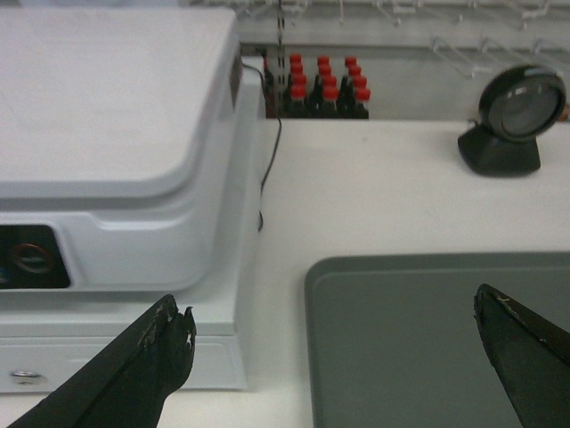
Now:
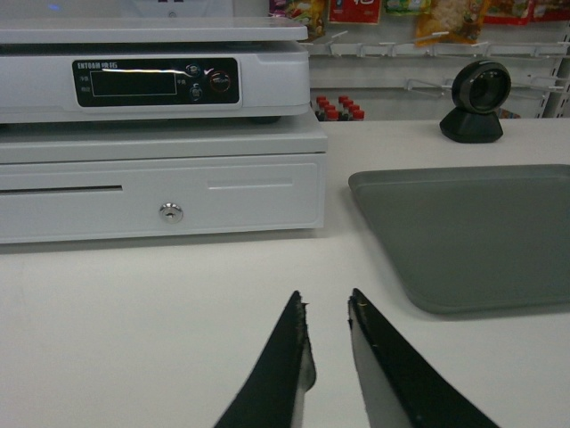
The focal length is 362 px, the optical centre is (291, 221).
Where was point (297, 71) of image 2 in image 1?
[169, 237]
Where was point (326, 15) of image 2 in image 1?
out of view
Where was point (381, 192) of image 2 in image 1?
[350, 293]
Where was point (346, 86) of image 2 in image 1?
[355, 42]
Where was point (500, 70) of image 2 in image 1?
[553, 85]
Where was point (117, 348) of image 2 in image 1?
out of view
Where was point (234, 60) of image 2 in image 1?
[49, 227]
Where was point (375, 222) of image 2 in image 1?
[327, 367]
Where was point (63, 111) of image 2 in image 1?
out of view
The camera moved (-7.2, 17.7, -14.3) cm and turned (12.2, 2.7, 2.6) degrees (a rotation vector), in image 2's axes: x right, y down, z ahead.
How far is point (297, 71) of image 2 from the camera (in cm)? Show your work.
Match in image 1: (169, 237)
Lens distortion: small
Without the rotation = (169, 237) rotated by (-12.2, -2.7, -2.6) degrees = (148, 323)
Parallax in y = 323 − 71 = 252 px
Pixels from centre = 323 − 221 = 102 px
Depth = (focal length × move down − pixels from centre × move ahead) / parallax = (362 × 17.7 − 102 × (-14.3)) / 252 = (6407.4 − (-1458.6)) / 252 = 7866 / 252 = 31.2 cm
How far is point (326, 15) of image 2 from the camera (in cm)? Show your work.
Match in image 1: out of view, so can't triangulate
Depth ≈ 105.6 cm
